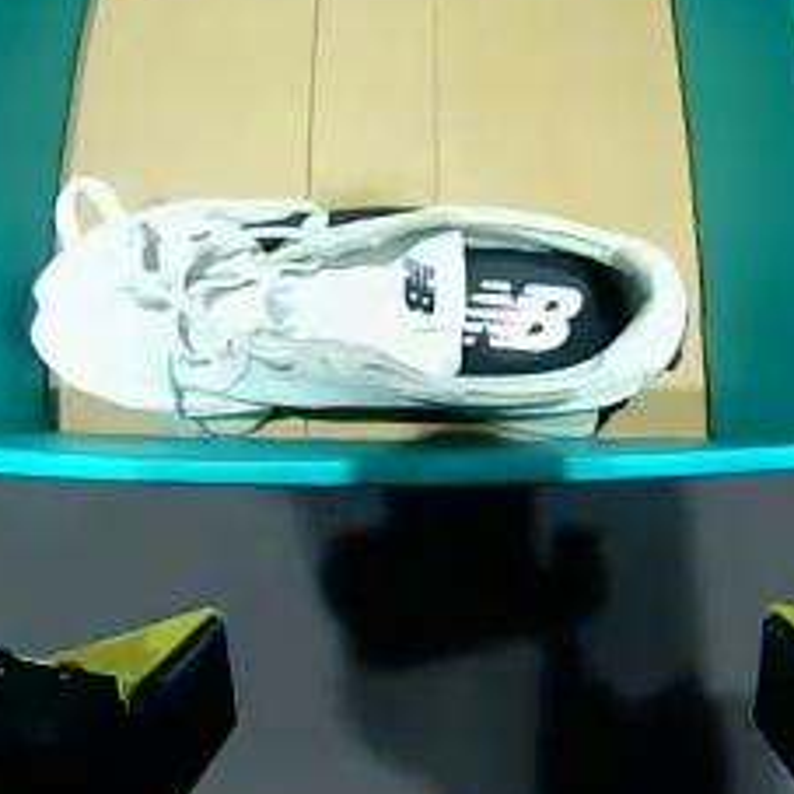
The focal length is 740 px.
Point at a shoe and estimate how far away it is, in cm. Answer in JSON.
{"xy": [211, 313], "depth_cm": 26.9}
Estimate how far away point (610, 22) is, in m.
0.400
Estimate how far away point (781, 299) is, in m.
0.310
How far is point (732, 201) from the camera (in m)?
0.350
